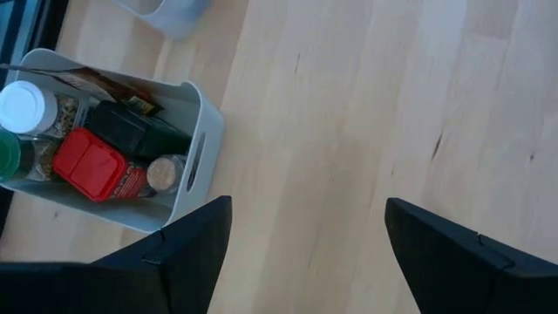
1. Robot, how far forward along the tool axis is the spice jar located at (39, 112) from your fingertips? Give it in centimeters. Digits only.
13.6
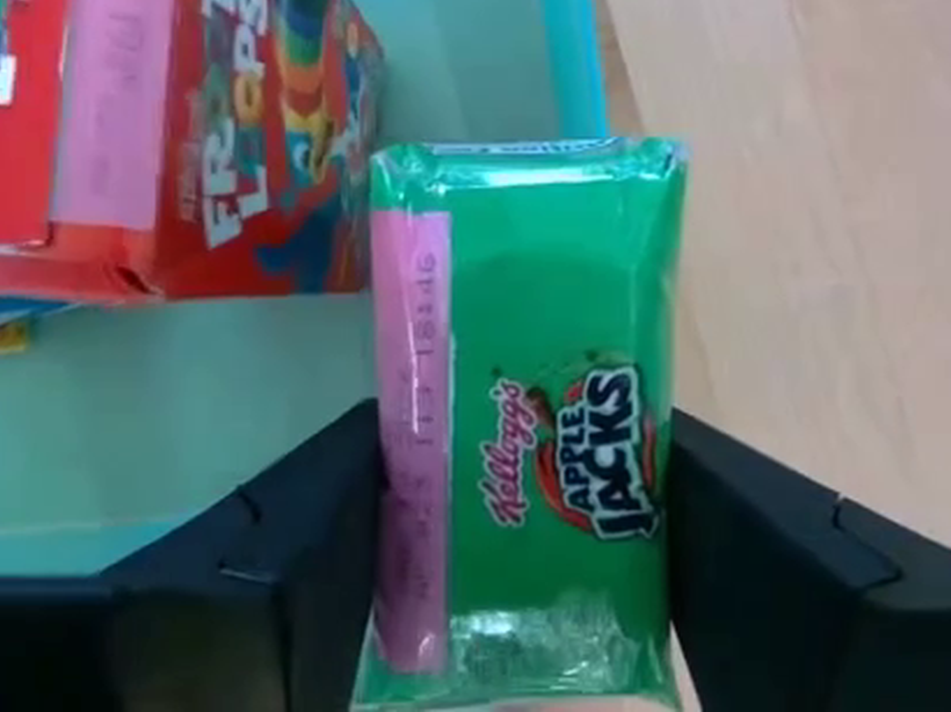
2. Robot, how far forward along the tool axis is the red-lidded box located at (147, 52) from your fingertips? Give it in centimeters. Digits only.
0.6
